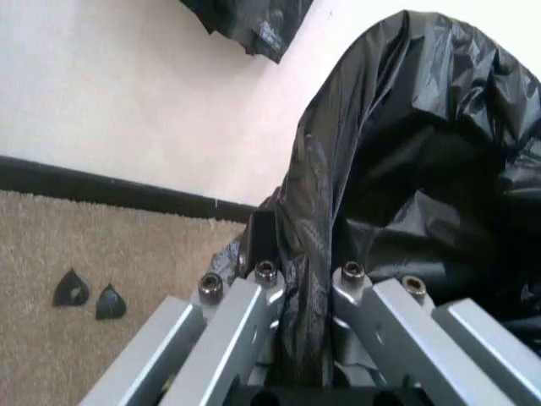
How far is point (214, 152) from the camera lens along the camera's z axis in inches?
22.47

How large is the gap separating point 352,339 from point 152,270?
1.674 feet

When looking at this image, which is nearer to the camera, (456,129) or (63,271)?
(456,129)

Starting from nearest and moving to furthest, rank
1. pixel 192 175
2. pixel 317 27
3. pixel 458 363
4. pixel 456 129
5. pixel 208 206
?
pixel 458 363 → pixel 456 129 → pixel 317 27 → pixel 192 175 → pixel 208 206

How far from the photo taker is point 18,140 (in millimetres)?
390

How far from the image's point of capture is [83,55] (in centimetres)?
35.9

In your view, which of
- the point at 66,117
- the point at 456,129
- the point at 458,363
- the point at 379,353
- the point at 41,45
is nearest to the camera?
the point at 458,363

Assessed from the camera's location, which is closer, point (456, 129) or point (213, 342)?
point (213, 342)

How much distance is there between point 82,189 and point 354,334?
1.763 feet

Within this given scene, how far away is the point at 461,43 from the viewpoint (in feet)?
0.473

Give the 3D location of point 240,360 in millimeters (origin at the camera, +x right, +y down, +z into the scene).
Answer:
(-8, 30, 70)

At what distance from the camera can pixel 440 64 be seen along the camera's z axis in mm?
143

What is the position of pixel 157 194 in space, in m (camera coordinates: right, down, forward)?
(-0.238, -0.018, 0.573)

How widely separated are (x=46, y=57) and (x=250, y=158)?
381mm

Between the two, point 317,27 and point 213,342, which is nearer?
point 213,342

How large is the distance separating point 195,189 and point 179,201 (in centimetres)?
4.1

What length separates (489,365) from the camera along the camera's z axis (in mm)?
63

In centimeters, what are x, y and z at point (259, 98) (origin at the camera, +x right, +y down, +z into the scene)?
(-2.2, -15.5, 52.8)

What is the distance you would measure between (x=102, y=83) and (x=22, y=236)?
0.215m

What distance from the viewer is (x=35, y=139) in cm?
39.9

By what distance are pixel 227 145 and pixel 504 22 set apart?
2.451 ft

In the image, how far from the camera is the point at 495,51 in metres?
0.147

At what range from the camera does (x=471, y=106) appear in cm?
15.1
